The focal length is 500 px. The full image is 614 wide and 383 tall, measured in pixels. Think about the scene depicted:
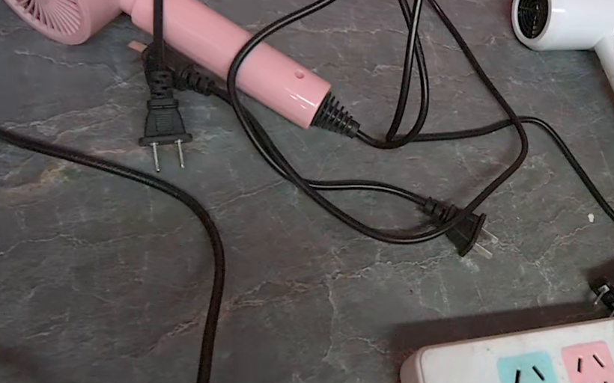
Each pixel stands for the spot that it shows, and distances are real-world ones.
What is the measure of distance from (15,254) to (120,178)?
57mm

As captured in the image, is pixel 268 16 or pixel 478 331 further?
pixel 268 16

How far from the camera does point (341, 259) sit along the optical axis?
305 millimetres

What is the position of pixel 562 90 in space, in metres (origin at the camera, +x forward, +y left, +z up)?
(0.416, -0.231, 0.086)

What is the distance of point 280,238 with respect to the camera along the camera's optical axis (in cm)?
30.7

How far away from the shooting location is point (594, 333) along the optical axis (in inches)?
10.71

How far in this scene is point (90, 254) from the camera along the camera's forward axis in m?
0.288

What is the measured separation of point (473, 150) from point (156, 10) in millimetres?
227

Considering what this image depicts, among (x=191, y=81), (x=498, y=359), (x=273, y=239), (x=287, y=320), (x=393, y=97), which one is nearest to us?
(x=498, y=359)

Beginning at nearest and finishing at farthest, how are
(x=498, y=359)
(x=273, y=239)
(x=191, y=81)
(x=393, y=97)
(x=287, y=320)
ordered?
(x=498, y=359)
(x=287, y=320)
(x=273, y=239)
(x=191, y=81)
(x=393, y=97)

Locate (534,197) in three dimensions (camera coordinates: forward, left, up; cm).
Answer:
(35.3, -17.0, -0.4)

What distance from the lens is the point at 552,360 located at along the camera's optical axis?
0.853 ft

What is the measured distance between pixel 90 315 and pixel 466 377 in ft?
0.602

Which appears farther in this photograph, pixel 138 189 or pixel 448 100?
pixel 448 100

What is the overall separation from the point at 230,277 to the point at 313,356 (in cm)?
5.9

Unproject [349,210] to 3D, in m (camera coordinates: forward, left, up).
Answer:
(0.323, -0.029, -0.011)

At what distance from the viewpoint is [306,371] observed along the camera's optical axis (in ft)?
0.894

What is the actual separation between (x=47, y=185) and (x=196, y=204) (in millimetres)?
73

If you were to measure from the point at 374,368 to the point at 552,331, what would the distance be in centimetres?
10.2

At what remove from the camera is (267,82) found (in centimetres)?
32.4

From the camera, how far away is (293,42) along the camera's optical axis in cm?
38.4

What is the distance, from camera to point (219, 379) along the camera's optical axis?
26.6 centimetres
